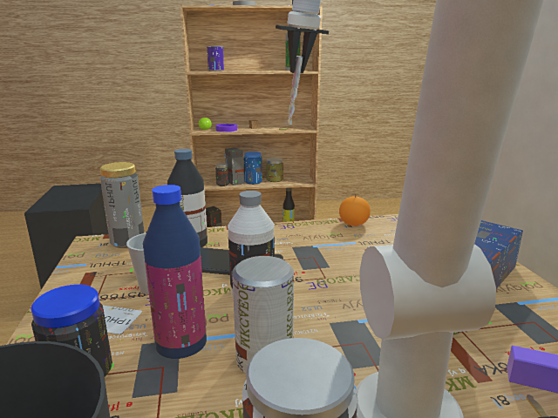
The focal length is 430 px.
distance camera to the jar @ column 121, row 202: 76 centimeters
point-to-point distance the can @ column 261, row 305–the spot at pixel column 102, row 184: 45 centimeters
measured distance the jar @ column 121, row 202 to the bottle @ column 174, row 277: 34 centimeters
